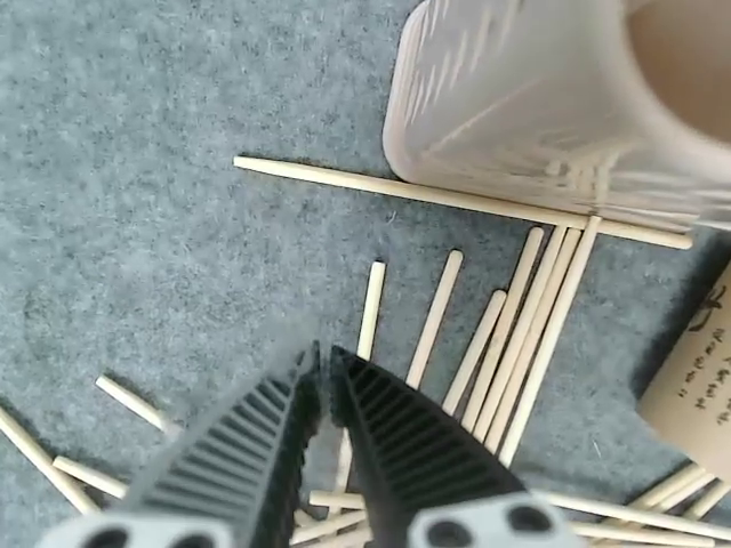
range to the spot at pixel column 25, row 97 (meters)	0.19
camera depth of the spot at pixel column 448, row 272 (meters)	0.21
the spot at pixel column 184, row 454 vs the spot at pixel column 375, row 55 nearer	spot at pixel column 184, row 454
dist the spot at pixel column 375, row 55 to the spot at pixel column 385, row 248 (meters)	0.08
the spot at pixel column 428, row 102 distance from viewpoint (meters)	0.15
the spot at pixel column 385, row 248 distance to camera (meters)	0.21
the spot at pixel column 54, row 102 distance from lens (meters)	0.19
